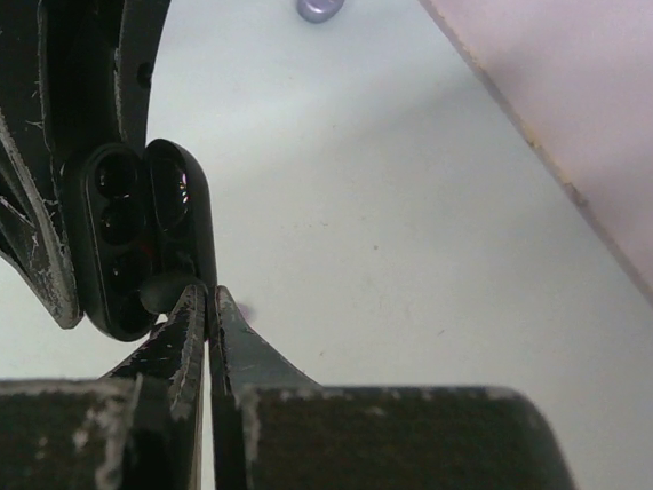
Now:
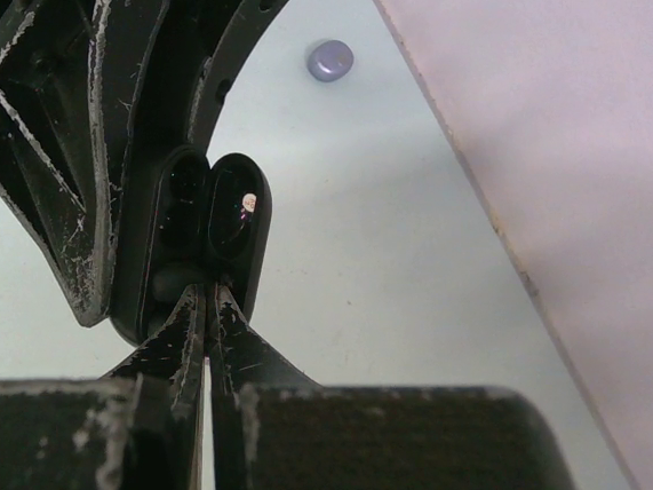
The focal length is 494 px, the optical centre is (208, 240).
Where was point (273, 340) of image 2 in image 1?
[300, 298]
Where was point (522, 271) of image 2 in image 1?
[566, 183]
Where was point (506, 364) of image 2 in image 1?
[557, 285]
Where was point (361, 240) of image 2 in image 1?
[380, 181]
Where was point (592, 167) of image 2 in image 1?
[628, 54]
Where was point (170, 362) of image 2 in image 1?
on the gripper
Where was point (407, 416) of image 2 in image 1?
on the gripper
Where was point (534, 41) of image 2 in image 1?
out of view
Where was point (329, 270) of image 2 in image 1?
[350, 218]
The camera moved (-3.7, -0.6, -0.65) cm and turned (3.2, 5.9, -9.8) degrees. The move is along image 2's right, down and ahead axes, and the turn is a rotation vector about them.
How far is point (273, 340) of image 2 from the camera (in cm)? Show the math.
In image 1: (300, 298)
Lens distortion: small
Without the rotation = (300, 298) rotated by (-3.2, -5.9, 9.8) degrees = (236, 336)
Disparity in x = 236 − 273 = -37 px
Pixels from centre = 236 − 208 = 28 px
Depth = (focal length × move right − pixels from centre × move ahead) ÷ disparity = (494 × (-3.7) − 28 × (-0.65)) ÷ (-37) = (-1827.8 − (-18.2)) ÷ (-37) = -1809.6 ÷ (-37) = 48.9 cm
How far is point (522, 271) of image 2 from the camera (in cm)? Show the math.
In image 1: (566, 183)
Lens distortion: small
Without the rotation = (566, 183) rotated by (-3.2, -5.9, 9.8) degrees = (495, 267)
Disparity in x = 495 − 522 = -27 px
Pixels from centre = 495 − 208 = 287 px
Depth = (focal length × move right − pixels from centre × move ahead) ÷ disparity = (494 × (-3.7) − 287 × (-0.65)) ÷ (-27) = (-1827.8 − (-186.55)) ÷ (-27) = -1641.25 ÷ (-27) = 60.8 cm
